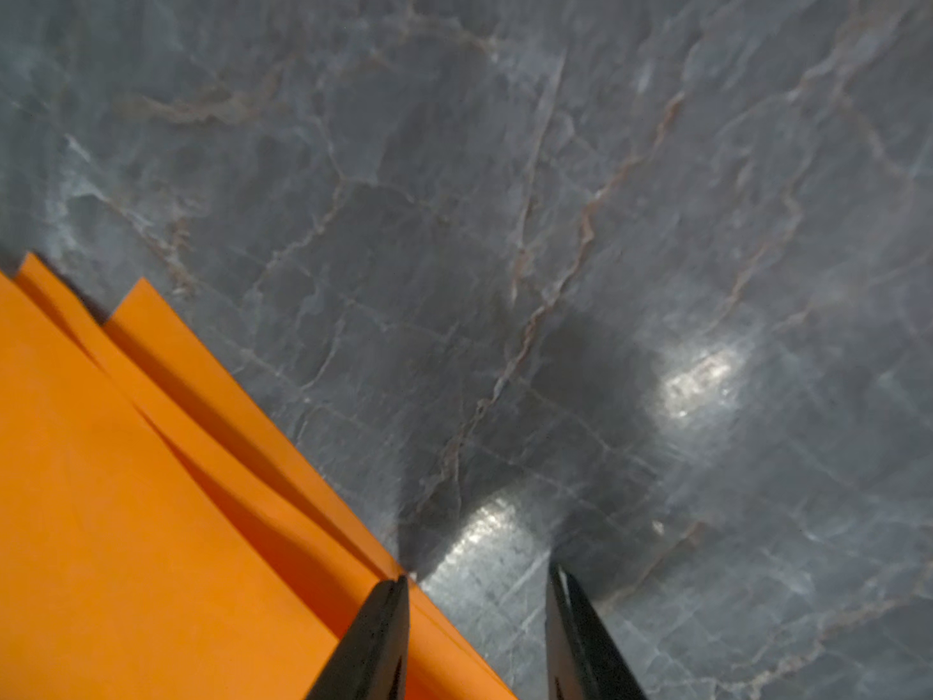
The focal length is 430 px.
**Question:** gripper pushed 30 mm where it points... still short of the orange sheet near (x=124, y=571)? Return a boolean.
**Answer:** false

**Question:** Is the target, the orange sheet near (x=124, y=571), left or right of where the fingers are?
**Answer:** left

